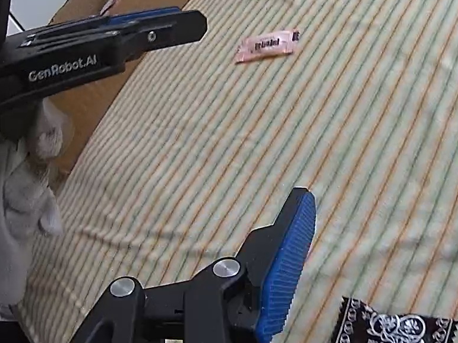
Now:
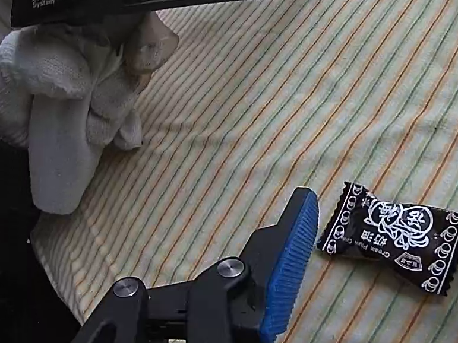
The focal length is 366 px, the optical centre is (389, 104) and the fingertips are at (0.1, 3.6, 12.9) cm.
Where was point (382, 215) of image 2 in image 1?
[382, 326]
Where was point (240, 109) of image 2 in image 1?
[230, 222]
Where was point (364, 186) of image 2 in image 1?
[361, 299]
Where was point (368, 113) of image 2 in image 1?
[355, 230]
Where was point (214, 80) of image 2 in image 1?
[198, 187]
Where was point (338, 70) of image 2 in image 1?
[321, 185]
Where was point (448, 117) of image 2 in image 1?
[427, 233]
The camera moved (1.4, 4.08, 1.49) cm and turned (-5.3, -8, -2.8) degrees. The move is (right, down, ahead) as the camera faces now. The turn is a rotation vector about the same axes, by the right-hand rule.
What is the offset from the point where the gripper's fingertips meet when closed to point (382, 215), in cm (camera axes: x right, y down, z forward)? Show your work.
Match in image 1: (382, 326)
Lens distortion: too large to triangulate
Depth ≈ 12.8 cm
Right of the camera = (x - centre x) · depth / focal length = (382 - 389) · 12.8 / 366 = -0.2 cm
Down from the camera = (y - centre y) · depth / focal length = (215 - 104) · 12.8 / 366 = 3.9 cm
Offset = (right, down, depth) - fingertips = (-0.2, 3.9, 12.8) - (0.1, 3.6, 12.9) = (-0.3, 0.3, -0.1) cm
Between the fingers? yes
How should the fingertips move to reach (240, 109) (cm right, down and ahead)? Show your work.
Match in image 1: (230, 222)
Lens distortion: too large to triangulate
Depth ≈ 17.9 cm
Right of the camera ≈ -7.7 cm
Down from the camera ≈ 0.3 cm
Offset = (right, down, depth) - fingertips = (-7.7, 0.3, 17.9) - (0.1, 3.6, 12.9) = (-7.8, -3.3, 5.0) cm
Between the fingers? no
